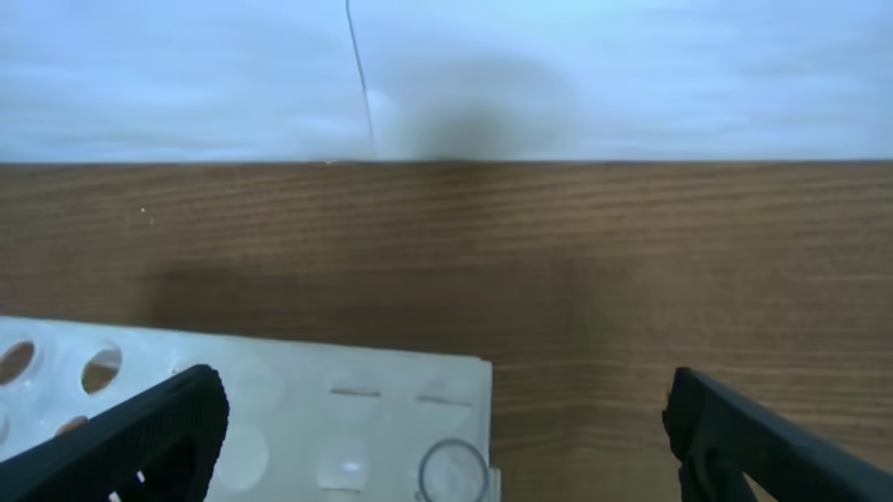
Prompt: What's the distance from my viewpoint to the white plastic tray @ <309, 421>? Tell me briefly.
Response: Roughly 15.1 cm from the viewpoint.

